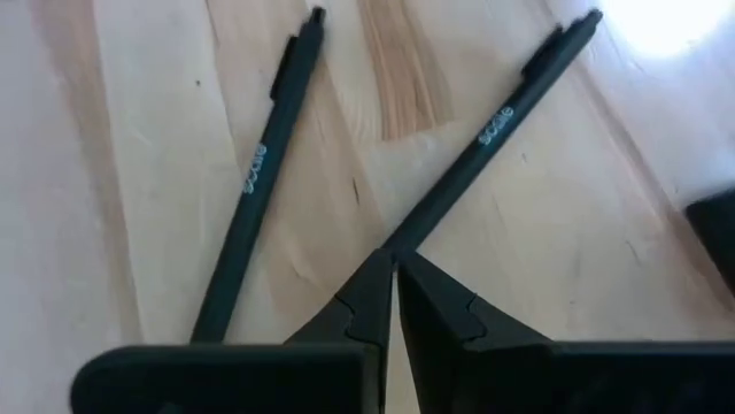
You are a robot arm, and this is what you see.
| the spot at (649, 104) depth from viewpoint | 148 mm |
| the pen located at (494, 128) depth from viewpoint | 139 mm |
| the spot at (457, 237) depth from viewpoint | 132 mm |
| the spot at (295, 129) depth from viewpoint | 143 mm |
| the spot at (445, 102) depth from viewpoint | 147 mm |
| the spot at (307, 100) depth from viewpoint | 147 mm |
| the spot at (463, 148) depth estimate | 142 mm |
